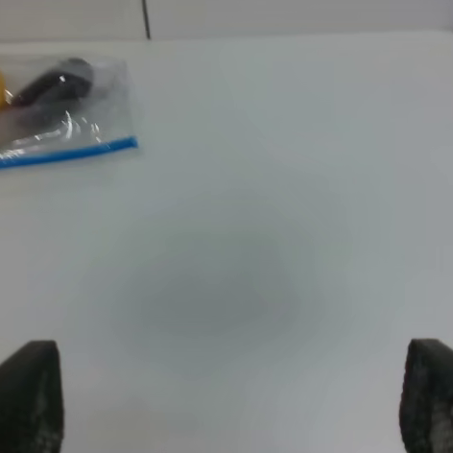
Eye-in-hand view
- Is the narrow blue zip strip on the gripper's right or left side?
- Left
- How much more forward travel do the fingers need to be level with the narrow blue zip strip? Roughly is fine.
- 40 centimetres
